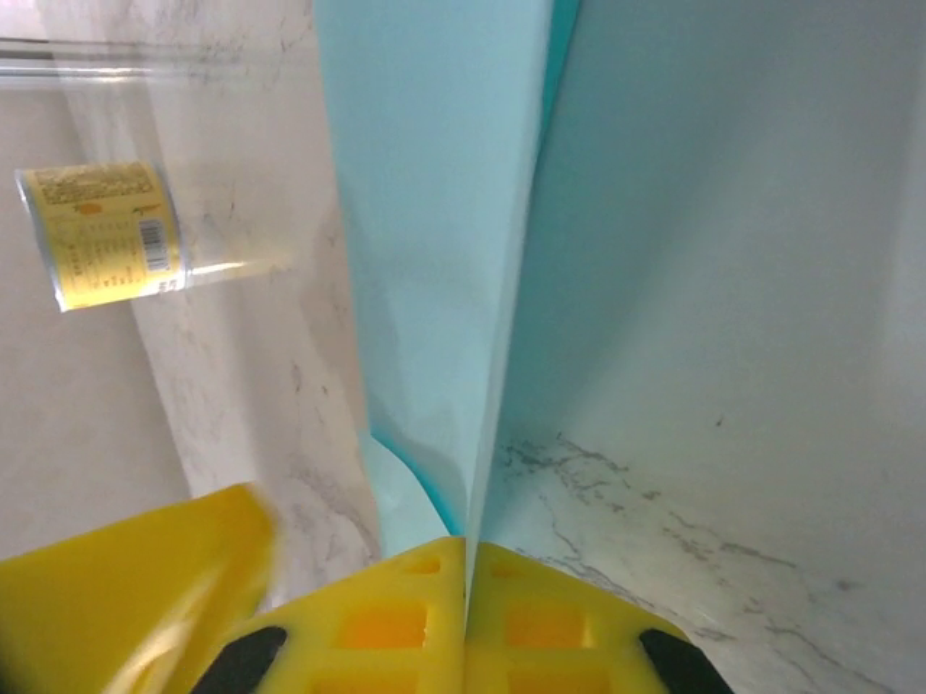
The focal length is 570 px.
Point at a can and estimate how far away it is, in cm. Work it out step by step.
Position in the image: (104, 217)
Edges: (91, 166), (117, 299)
Size in the image = sqrt((117 - 91)**2 + (299 - 166)**2) = 136 px
Physical size ~ 7.0 cm
Depth = focal length * physical size / size in the image = 570 * 7.0 / 136 = 29.3 cm
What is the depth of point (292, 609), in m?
0.068
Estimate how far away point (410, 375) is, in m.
0.140
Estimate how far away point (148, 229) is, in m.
0.297
